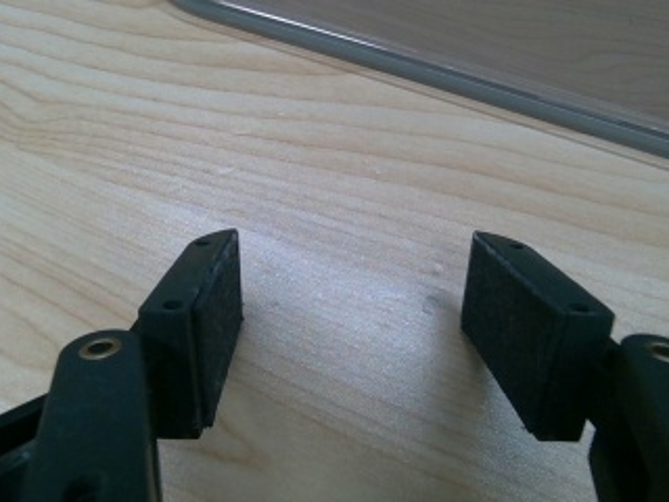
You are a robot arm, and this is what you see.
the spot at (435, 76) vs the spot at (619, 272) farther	the spot at (435, 76)
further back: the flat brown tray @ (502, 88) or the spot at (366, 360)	the flat brown tray @ (502, 88)
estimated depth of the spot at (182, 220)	4.7 inches
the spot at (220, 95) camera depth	5.6 inches
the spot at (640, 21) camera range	6.5 inches
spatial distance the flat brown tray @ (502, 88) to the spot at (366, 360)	3.9 inches
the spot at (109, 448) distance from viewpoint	1.8 inches
